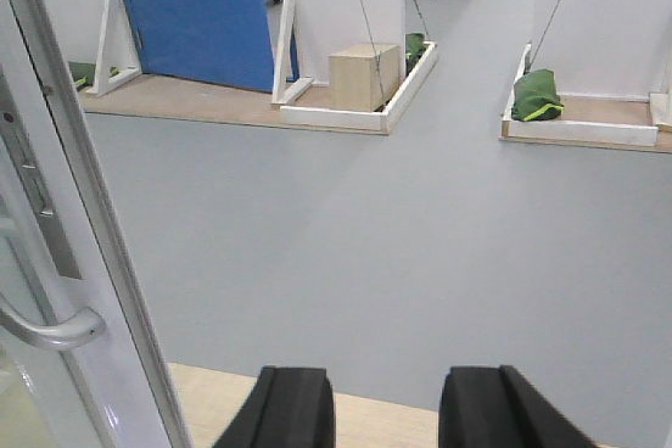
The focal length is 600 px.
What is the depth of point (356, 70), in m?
2.562
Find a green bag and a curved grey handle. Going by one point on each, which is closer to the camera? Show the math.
Green bag: at (537, 100), depth: about 249.9 cm
Curved grey handle: at (66, 335), depth: about 50.8 cm
Depths: 50.8 < 249.9
Answer: curved grey handle
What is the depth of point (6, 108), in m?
0.430
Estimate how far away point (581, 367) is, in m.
1.488
